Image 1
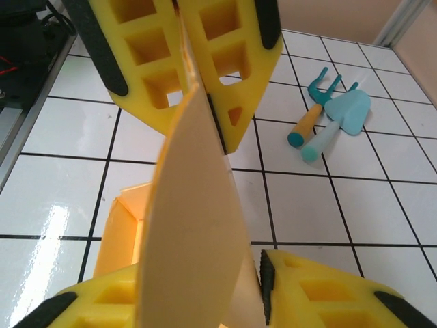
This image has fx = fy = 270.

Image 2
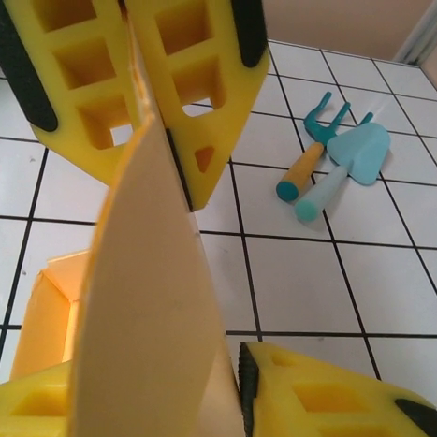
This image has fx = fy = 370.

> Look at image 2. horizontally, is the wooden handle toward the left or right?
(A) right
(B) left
A
